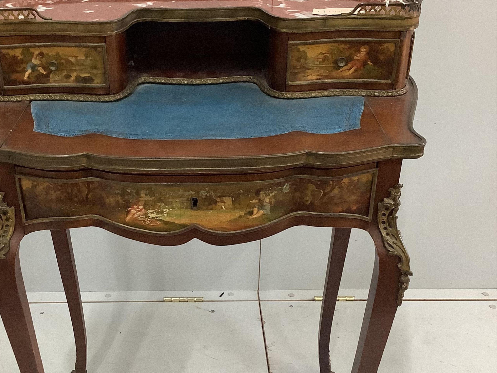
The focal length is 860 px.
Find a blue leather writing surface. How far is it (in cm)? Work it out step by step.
Pixel: (199, 114)
Endpoints: (33, 116), (362, 109)
Span in the image = √((362 - 33)² + (116 - 109)²) = 329 px
Actual span ≈ 45.9 cm
Depth = focal length × actual span / span in the image = 860 × 45.9 / 329 = 120.0 cm
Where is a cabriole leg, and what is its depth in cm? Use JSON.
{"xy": [25, 339], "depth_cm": 128.7}
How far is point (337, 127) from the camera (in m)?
1.168
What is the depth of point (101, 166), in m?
1.120
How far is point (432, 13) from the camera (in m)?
1.633
